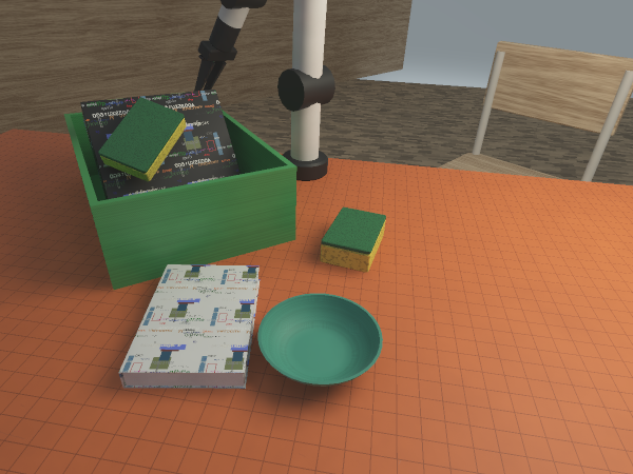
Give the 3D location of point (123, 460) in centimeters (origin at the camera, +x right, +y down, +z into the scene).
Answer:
(-16.1, 18.7, 35.4)

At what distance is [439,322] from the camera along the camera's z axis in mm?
510

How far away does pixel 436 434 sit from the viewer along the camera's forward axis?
38.7 centimetres

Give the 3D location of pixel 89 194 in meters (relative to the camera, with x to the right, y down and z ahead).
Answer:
(-0.266, -0.050, 0.496)

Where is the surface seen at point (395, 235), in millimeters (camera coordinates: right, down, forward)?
(123, -2, 674)

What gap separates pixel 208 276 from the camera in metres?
0.531

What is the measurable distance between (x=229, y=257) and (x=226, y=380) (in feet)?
0.727

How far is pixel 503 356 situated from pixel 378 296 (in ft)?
0.516

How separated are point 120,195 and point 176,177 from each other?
0.087 metres

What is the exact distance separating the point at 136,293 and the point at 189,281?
0.073 metres

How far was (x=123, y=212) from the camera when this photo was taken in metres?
0.495

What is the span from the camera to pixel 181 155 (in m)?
0.681

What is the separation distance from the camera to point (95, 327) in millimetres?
481

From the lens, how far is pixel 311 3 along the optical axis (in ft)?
2.232

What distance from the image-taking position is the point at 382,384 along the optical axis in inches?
16.95

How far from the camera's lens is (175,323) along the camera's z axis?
1.506ft

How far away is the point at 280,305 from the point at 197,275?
0.403ft
